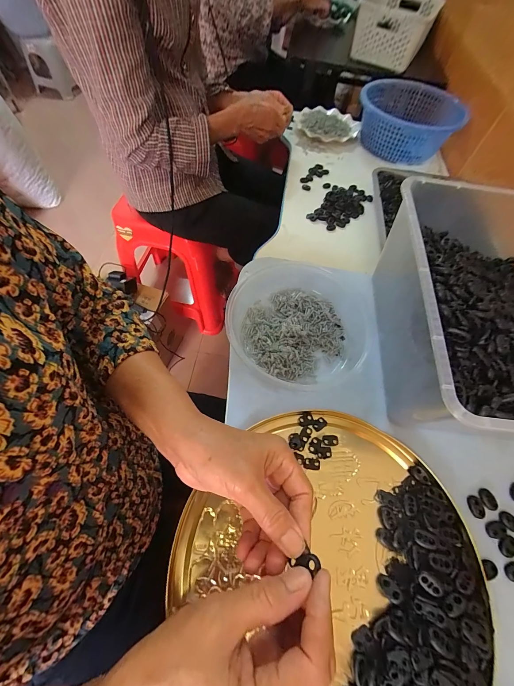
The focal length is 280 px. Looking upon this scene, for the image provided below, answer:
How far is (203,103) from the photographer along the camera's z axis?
65.7 centimetres

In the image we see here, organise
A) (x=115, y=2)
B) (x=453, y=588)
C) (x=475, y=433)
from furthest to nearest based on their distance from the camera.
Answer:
(x=115, y=2) → (x=475, y=433) → (x=453, y=588)

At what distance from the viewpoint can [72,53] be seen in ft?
1.650

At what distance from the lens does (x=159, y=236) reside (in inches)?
33.19

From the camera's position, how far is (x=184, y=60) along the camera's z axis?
59.4 cm

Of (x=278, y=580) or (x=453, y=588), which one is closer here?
(x=278, y=580)

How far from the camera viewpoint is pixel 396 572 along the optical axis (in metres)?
0.276

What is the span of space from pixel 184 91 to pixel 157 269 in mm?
798

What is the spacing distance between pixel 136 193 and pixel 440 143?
78.3 centimetres

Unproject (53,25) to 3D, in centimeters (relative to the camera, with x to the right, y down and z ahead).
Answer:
(-35.5, -55.4, 48.5)

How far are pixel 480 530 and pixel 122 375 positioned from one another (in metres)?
0.412

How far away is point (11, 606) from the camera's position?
212 mm

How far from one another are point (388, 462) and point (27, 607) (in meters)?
0.363

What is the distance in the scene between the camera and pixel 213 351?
115.5 centimetres

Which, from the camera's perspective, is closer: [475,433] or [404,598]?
[404,598]

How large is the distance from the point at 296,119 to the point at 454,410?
92.3cm

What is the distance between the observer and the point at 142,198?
700 millimetres

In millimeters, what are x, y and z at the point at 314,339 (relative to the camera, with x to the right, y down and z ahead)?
(79, -5, 381)

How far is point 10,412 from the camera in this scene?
169 mm

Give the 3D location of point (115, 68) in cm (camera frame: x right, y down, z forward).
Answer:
(-25.1, -48.6, 49.1)

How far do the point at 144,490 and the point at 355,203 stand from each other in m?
0.689

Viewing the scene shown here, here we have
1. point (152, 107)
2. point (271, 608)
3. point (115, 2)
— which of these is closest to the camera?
point (271, 608)

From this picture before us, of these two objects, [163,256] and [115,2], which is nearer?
[115,2]
